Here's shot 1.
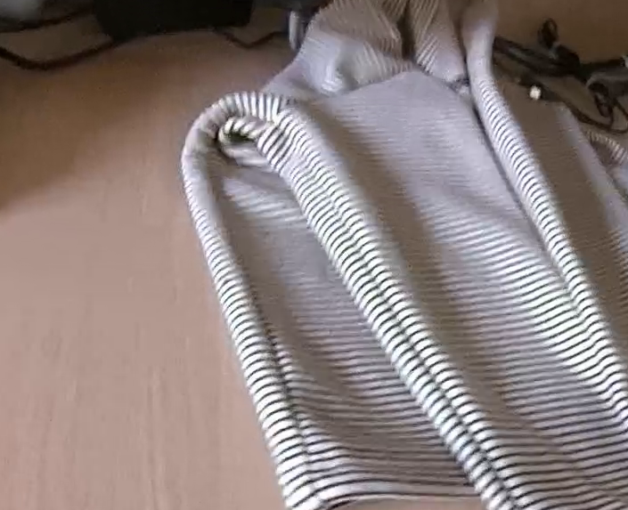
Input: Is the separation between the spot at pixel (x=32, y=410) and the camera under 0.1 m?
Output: no
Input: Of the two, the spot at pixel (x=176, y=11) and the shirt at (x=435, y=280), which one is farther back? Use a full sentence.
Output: In this photo, of the spot at pixel (x=176, y=11) and the shirt at (x=435, y=280), the more distant one is the spot at pixel (x=176, y=11).
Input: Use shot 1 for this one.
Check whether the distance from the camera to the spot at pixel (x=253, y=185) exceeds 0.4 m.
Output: no
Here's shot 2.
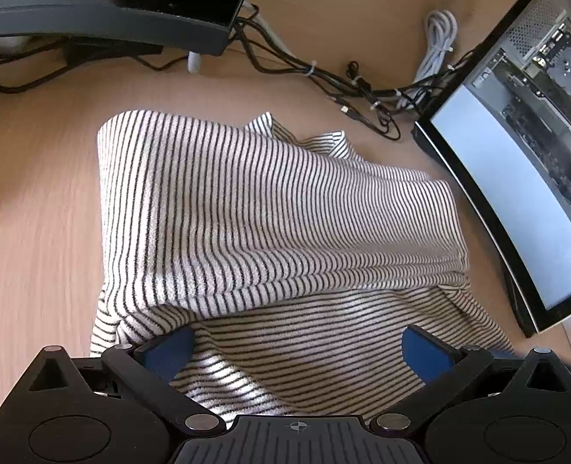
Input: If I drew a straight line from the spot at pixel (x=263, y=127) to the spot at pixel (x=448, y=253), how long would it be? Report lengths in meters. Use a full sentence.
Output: The vector from the spot at pixel (x=263, y=127) to the spot at pixel (x=448, y=253) has a length of 0.181 m.
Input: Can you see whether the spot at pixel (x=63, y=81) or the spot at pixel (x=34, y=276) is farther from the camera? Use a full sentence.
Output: From the camera's viewpoint, the farther of the spot at pixel (x=63, y=81) and the spot at pixel (x=34, y=276) is the spot at pixel (x=63, y=81).
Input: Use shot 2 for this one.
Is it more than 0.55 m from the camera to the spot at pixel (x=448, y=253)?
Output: no
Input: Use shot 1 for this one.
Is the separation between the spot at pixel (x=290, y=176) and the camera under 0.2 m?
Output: no
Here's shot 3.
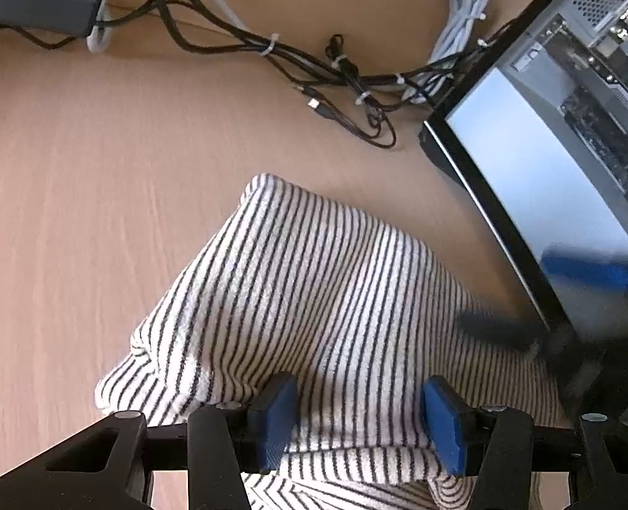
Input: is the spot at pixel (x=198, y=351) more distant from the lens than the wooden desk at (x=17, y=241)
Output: no
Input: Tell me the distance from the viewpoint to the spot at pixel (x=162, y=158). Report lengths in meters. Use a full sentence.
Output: From where the picture was taken, the spot at pixel (x=162, y=158) is about 0.268 m away.
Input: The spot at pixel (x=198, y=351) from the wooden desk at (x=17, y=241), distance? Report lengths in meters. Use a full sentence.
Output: The real-world distance between the spot at pixel (x=198, y=351) and the wooden desk at (x=17, y=241) is approximately 0.121 m.
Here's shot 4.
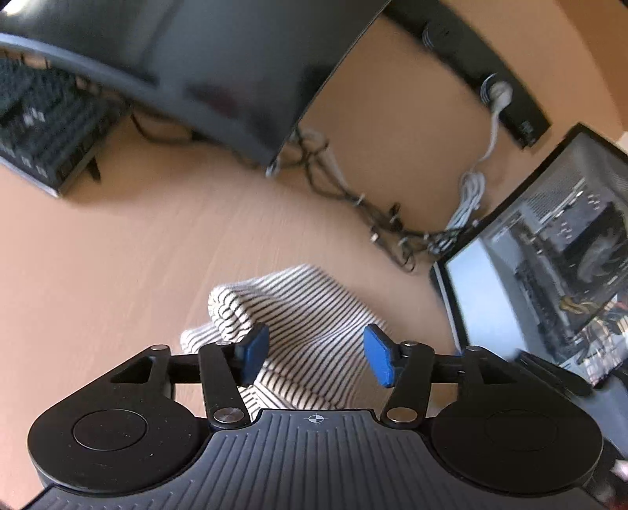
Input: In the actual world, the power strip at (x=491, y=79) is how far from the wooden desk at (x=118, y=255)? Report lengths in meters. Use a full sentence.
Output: From the power strip at (x=491, y=79) to the wooden desk at (x=118, y=255) it is 0.528 m.
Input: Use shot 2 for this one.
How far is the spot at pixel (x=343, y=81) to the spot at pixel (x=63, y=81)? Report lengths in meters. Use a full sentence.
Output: The spot at pixel (x=343, y=81) and the spot at pixel (x=63, y=81) sit about 0.359 m from each other.
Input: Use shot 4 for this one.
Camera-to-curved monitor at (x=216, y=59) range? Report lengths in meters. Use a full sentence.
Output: The curved monitor at (x=216, y=59) lies at roughly 0.202 m from the camera.
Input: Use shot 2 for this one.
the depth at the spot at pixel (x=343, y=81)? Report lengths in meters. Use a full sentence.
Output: Judging by eye, the spot at pixel (x=343, y=81) is 0.428 m from the camera.
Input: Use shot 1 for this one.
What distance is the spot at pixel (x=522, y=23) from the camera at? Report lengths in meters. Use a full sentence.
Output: The camera is separated from the spot at pixel (x=522, y=23) by 0.563 m.
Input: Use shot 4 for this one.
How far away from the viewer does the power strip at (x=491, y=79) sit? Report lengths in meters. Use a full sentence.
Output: The distance between the lens and the power strip at (x=491, y=79) is 0.325 m.
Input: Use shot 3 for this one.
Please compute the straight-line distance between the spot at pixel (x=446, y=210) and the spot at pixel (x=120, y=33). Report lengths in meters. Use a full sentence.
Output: The actual distance between the spot at pixel (x=446, y=210) and the spot at pixel (x=120, y=33) is close to 0.330 m.
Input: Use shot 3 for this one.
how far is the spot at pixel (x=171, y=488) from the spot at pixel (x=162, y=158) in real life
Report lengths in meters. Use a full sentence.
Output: The vector from the spot at pixel (x=162, y=158) to the spot at pixel (x=171, y=488) has a length of 0.192 m.
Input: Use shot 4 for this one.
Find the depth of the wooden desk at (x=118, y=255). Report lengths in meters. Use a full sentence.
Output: Along the camera's viewing axis, the wooden desk at (x=118, y=255) is 0.215 m out.
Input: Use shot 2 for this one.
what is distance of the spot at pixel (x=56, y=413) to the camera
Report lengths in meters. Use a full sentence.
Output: The camera is separated from the spot at pixel (x=56, y=413) by 0.050 m.
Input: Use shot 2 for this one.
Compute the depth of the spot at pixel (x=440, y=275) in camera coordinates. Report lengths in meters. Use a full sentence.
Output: Judging by eye, the spot at pixel (x=440, y=275) is 0.235 m from the camera.
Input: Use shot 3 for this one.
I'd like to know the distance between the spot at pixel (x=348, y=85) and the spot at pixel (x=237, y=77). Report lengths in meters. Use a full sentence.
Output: In the real scene, the spot at pixel (x=348, y=85) and the spot at pixel (x=237, y=77) are separated by 0.135 m, point to point.
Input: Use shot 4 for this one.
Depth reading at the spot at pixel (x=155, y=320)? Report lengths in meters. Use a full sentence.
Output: The camera sees the spot at pixel (x=155, y=320) at a depth of 0.204 m.
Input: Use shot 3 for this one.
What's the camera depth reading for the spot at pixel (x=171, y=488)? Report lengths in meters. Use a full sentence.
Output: In camera coordinates, the spot at pixel (x=171, y=488) has a depth of 0.146 m.
